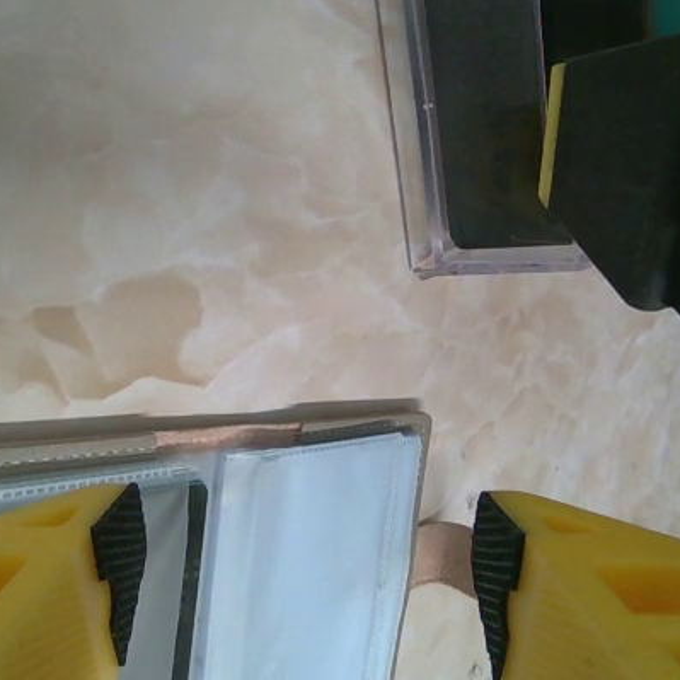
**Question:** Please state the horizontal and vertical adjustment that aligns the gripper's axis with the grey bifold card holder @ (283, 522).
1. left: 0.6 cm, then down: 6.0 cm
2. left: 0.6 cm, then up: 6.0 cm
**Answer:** 1

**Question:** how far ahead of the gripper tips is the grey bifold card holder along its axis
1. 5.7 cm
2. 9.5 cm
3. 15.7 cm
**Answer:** 1

